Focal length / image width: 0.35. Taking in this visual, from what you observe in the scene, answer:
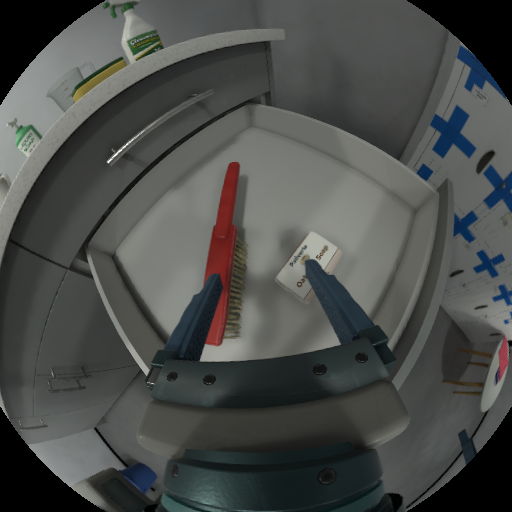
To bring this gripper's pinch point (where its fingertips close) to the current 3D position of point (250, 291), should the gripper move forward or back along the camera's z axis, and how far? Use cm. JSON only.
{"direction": "forward", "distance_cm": 10.1}

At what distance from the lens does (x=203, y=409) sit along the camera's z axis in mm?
38

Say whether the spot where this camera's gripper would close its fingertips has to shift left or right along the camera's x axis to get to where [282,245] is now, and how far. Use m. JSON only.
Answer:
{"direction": "right", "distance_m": 0.036}

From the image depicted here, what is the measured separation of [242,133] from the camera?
0.42 m

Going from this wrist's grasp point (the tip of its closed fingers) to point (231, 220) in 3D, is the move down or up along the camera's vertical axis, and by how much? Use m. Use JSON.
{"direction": "up", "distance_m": 0.066}

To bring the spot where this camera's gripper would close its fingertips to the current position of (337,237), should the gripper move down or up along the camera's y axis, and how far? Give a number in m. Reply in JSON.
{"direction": "up", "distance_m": 0.049}

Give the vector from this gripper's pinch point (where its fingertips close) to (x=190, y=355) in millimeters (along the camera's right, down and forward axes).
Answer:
(-41, 35, -87)

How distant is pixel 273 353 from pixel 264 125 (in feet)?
1.70

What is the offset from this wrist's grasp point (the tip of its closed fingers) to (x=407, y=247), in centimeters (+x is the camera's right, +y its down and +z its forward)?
(27.5, -3.3, 8.1)

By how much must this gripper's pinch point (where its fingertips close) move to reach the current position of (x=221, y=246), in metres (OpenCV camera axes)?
(-0.052, -0.030, 0.063)

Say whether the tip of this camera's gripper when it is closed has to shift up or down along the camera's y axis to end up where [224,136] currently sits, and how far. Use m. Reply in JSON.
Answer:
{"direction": "up", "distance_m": 0.327}

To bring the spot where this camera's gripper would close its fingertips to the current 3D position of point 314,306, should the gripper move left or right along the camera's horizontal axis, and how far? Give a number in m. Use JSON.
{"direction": "right", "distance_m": 0.080}

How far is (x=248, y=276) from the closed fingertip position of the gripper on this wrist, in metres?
0.11

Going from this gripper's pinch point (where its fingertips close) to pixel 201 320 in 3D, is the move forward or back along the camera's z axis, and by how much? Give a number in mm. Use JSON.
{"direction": "back", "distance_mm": 62}

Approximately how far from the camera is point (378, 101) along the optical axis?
1.686ft

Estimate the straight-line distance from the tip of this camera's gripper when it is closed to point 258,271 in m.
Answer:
0.11

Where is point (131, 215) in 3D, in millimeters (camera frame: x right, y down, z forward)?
(-276, -90, 323)

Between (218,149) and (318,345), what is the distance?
48.1 cm

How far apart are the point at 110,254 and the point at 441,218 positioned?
2.175 feet

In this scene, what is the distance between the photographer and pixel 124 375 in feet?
1.82
